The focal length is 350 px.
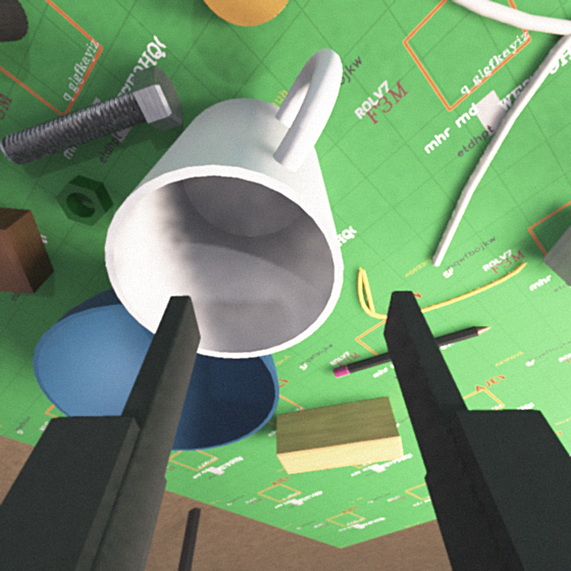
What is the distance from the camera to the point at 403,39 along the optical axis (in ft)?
0.578

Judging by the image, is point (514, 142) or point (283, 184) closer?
point (283, 184)

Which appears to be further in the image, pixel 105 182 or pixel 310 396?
pixel 310 396

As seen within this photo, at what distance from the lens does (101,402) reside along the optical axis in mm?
286

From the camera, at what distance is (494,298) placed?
0.930 feet

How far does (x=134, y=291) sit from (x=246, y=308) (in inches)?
2.29

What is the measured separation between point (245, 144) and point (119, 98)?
0.099 meters

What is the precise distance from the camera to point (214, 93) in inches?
7.49

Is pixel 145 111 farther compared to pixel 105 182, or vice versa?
pixel 105 182

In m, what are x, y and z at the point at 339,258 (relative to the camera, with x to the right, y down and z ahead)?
(0.020, -0.010, 0.126)

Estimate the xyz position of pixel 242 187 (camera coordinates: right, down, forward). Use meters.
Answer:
(-0.028, -0.063, 0.219)

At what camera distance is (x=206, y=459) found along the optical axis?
0.448 meters

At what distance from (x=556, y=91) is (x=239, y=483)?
1.772 feet

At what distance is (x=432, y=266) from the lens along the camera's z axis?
263 millimetres

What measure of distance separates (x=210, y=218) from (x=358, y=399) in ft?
0.823

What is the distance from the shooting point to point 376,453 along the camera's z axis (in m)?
0.346

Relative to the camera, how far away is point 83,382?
0.275 m
